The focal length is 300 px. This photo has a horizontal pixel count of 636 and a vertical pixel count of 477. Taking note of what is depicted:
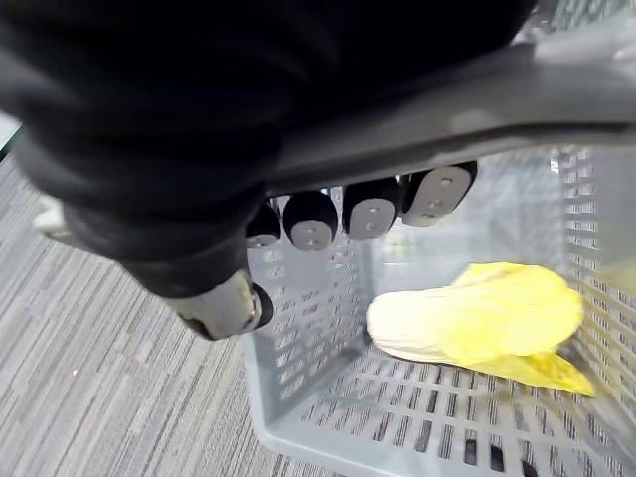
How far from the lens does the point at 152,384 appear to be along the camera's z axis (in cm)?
75.7

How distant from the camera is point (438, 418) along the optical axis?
22.5cm

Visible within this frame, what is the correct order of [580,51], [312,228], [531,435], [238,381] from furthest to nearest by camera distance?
[238,381] > [531,435] > [312,228] > [580,51]

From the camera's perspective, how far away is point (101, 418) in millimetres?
756

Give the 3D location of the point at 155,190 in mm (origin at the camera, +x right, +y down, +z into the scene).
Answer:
(-26, -10, 51)

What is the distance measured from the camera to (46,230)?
0.095m

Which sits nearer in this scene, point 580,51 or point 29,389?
point 580,51

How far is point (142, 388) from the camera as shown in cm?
76.0

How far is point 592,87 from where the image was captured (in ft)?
0.163

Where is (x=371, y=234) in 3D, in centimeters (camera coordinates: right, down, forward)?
(2.1, -0.6, 10.6)

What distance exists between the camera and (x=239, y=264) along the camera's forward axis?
78 mm

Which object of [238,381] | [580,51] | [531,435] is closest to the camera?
[580,51]

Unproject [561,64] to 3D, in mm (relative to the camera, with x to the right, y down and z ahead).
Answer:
(42, -32, 50)

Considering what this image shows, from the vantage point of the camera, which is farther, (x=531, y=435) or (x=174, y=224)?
(x=531, y=435)

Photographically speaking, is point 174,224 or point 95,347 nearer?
point 174,224

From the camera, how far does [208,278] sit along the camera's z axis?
7.2 centimetres

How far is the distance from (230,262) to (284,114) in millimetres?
36

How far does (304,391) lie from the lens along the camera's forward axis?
25.8 cm

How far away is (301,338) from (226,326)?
0.563 feet

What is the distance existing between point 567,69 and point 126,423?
37.46 inches

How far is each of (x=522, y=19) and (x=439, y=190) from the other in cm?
4.4

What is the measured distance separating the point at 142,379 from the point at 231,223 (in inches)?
34.99
